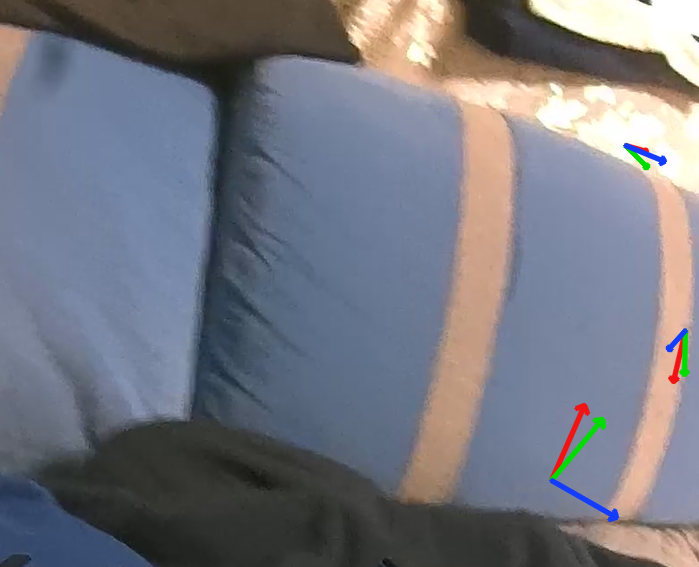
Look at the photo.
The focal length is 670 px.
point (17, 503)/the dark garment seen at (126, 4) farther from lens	The dark garment seen at (126, 4).
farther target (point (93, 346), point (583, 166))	Point (583, 166).
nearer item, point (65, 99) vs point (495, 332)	Point (65, 99).
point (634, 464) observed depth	20.6 inches.
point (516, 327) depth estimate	18.5 inches.
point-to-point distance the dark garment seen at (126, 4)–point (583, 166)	14.3 inches.
